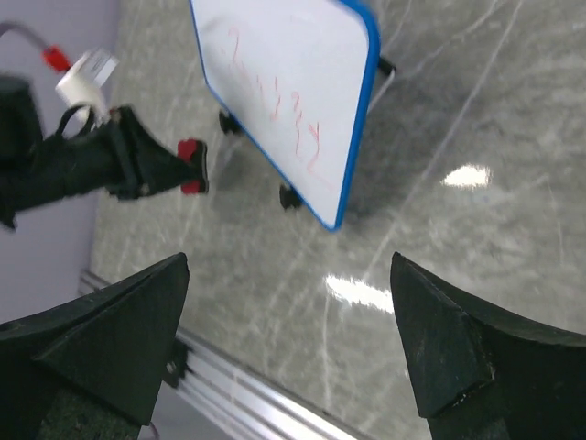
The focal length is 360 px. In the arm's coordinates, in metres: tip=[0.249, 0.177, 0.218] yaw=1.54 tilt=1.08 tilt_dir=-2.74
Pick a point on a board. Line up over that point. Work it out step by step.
Board: pixel (289, 64)
Spot straight below the gripper: (448, 249)
Gap right in the image ≈ -0.081 m
Gap up in the image ≈ 0.146 m
Image right, in the arm's axes = (cos(yaw), sin(yaw)) = (cos(1.54), sin(1.54)) = (0.031, 1.000)
Image up, in the arm's axes = (-sin(yaw), cos(yaw)) = (-1.000, 0.031)
Move = gap right × image right + gap up × image up = -0.081 × (0.031, 1.000) + 0.146 × (-1.000, 0.031) = (-0.149, -0.076) m
New position = tip + move = (0.249, 0.177) + (-0.149, -0.076) = (0.100, 0.101) m
Length of the move = √((-0.149)² + (-0.076)²) = 0.167 m
Lined up before moving (within 0.02 m)? 0.167 ≥ 0.02, so no
